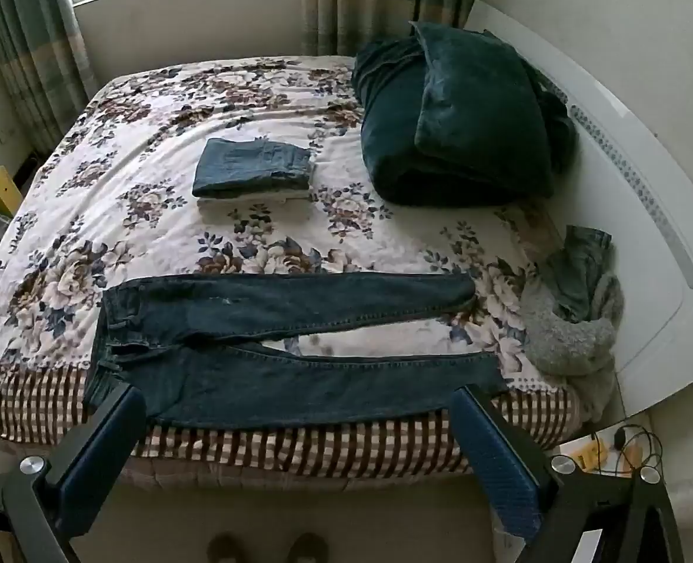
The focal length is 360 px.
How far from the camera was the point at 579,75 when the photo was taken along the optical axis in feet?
3.191

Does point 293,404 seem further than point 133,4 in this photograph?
No

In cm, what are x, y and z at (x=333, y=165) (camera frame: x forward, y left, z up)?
(116.9, 3.8, 38.8)

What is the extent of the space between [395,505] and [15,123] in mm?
3236

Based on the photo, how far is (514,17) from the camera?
49.12 inches

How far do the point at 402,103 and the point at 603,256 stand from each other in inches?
30.44

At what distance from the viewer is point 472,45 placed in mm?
1029

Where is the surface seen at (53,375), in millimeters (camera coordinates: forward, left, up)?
(658, 710, -233)

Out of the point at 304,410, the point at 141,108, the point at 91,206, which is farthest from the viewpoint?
the point at 141,108

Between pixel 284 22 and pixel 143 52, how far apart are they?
2.984 ft

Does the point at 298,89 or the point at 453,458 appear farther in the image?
the point at 298,89

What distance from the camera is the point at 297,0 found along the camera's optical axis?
5.298 ft

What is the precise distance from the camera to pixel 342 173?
1.145 m

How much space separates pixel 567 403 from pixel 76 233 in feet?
4.985

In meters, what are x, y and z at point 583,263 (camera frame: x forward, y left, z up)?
(0.952, -0.741, 0.055)

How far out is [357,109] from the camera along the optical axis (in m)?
1.391

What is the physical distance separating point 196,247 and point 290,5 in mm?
1666

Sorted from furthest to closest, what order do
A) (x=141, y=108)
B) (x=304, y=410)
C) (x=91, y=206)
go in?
(x=141, y=108), (x=91, y=206), (x=304, y=410)

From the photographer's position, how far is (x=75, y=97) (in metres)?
1.666

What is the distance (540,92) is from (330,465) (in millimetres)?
1365

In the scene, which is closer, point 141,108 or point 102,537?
point 102,537

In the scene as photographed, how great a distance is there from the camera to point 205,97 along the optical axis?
1380 mm

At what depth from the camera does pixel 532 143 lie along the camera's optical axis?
0.925 meters
